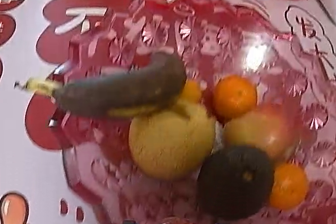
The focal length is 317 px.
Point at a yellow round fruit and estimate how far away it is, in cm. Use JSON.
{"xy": [170, 140], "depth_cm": 22.8}
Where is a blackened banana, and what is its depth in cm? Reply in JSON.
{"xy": [120, 90], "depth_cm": 20.6}
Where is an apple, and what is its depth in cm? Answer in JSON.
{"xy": [262, 129], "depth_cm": 25.5}
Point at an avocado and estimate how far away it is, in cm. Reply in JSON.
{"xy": [235, 182], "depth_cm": 20.4}
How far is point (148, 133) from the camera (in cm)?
23.0
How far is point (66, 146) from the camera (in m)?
0.205
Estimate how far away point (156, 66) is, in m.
0.234
